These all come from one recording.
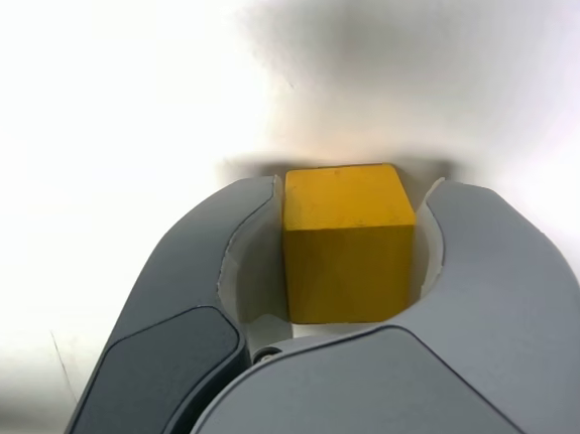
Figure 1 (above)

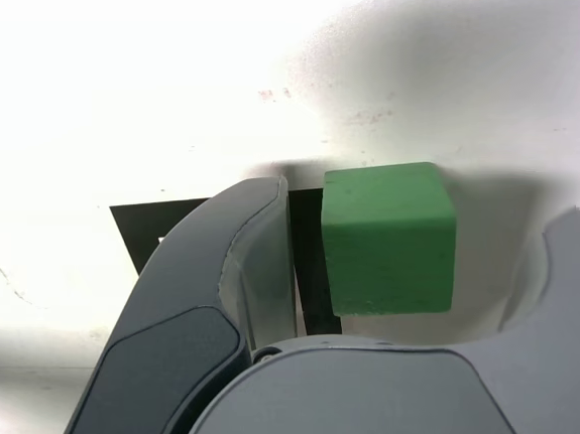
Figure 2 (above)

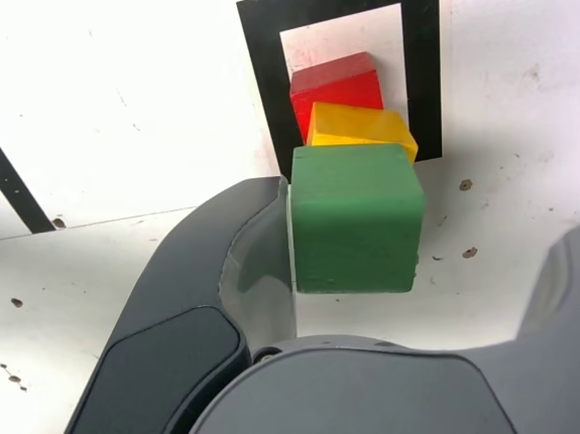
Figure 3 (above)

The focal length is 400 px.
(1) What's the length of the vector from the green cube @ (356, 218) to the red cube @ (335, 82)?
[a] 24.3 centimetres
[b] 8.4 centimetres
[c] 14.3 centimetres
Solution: b
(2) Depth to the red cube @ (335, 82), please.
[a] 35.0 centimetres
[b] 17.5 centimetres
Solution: b
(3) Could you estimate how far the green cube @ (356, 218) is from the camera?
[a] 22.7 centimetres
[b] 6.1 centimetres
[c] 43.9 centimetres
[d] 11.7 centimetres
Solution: d
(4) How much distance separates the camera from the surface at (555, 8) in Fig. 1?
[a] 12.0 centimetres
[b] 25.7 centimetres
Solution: a
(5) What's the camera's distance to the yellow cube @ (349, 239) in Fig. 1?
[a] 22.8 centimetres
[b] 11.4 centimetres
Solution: b
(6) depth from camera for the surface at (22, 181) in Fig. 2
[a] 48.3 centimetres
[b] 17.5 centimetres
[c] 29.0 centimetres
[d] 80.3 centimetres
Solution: b
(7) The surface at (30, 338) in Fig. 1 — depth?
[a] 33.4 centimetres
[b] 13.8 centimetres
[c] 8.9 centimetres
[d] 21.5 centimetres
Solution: d
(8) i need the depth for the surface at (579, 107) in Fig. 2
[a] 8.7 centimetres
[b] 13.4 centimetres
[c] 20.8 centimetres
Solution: b
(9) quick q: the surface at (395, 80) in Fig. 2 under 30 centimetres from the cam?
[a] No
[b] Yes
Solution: b
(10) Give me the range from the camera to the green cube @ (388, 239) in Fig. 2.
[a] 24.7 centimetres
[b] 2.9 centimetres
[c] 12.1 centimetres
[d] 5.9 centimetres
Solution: c
